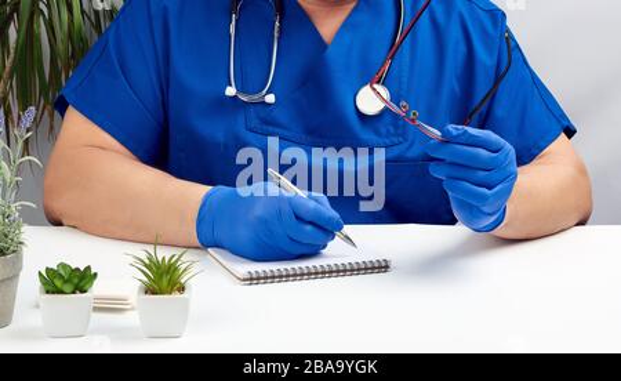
- the small white ceramic pot at 163,314, width
- approx. 0.05 metres
- The silver pen length?
- approx. 0.14 metres
- At what distance from the camera does the spiral notebook appear?
- approx. 1.49 metres
- Width of the blue latex glove at 267,222 please.
- approx. 0.09 metres
- Report the depth value at the small white ceramic pot at 163,314.
- approx. 1.30 metres
- What's the end-to-end length of the spiral notebook?
- approx. 0.20 metres
